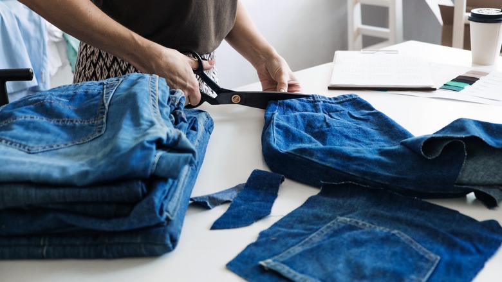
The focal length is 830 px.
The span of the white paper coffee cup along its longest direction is 0.4 feet.
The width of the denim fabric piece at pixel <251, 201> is 0.2 feet.
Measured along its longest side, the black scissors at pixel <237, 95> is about 0.9 feet.
